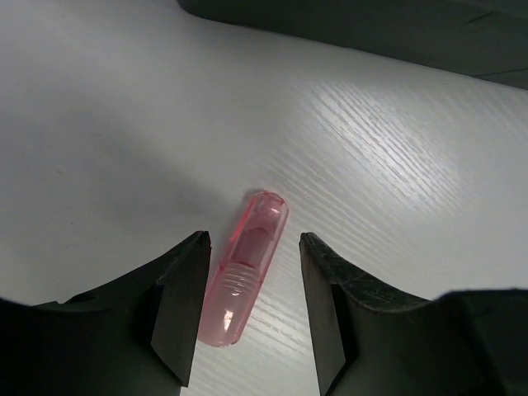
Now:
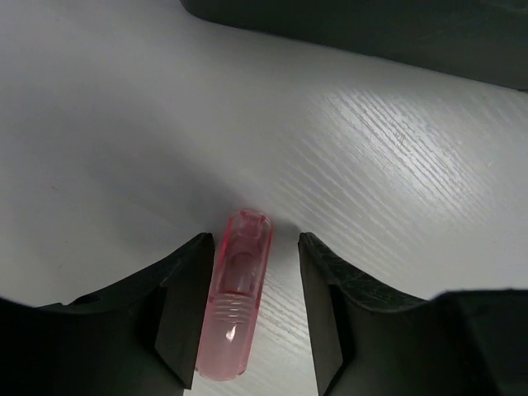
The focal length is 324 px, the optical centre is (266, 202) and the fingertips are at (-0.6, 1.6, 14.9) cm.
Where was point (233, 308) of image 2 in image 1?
[241, 277]
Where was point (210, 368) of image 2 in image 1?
[209, 335]
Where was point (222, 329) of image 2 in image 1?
[227, 299]
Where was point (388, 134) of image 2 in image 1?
[364, 116]
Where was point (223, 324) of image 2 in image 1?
[228, 294]
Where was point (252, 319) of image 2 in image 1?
[255, 292]
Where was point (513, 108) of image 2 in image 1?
[469, 93]
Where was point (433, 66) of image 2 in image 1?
[400, 56]
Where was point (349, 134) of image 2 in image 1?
[328, 117]
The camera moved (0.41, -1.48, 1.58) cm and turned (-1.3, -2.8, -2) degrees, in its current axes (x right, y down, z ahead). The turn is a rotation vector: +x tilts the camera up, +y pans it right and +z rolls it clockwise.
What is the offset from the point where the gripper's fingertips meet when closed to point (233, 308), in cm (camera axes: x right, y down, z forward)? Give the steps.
Same point in image 1: (241, 277)
Lens distortion: small
Corrected for the turn = (241, 277) rotated by (1.3, 2.8, 2) degrees = (255, 268)
Disparity in y = 268 - 308 = -40 px
Pixels from centre = 268 - 202 = 66 px
Depth = (focal length · move down - pixels from centre · move ahead) / disparity = (324 · (-1.48) - 66 · 1.58) / (-40) = (-479.52 - 104.28) / (-40) = -583.8 / (-40) = 14.6 cm
Right of the camera = (x - centre x) · depth / focal length = (233 - 266) · 14.6 / 324 = -1.5 cm
Down from the camera = (y - centre y) · depth / focal length = (308 - 202) · 14.6 / 324 = 4.8 cm
From the fingertips = (right, down, depth) - fingertips = (-1.5, 4.8, 14.6) - (-0.6, 1.6, 14.9) = (-0.9, 3.2, -0.3) cm
Would the fingertips close on that exact spot? maybe
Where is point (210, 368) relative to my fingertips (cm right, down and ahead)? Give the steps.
Same point in image 1: (209, 335)
Lens distortion: small
Corrected for the turn = (209, 335) rotated by (1.3, 2.8, 2) degrees = (221, 324)
Disparity in y = 324 - 368 = -44 px
Pixels from centre = 324 - 202 = 122 px
Depth = (focal length · move down - pixels from centre · move ahead) / disparity = (324 · (-1.48) - 122 · 1.58) / (-44) = (-479.52 - 192.76) / (-44) = -672.28 / (-44) = 15.3 cm
Right of the camera = (x - centre x) · depth / focal length = (210 - 266) · 15.3 / 324 = -2.6 cm
Down from the camera = (y - centre y) · depth / focal length = (368 - 202) · 15.3 / 324 = 7.8 cm
From the fingertips = (right, down, depth) - fingertips = (-2.6, 7.8, 15.3) - (-0.6, 1.6, 14.9) = (-2.0, 6.2, 0.4) cm
Would the fingertips close on that exact spot? no
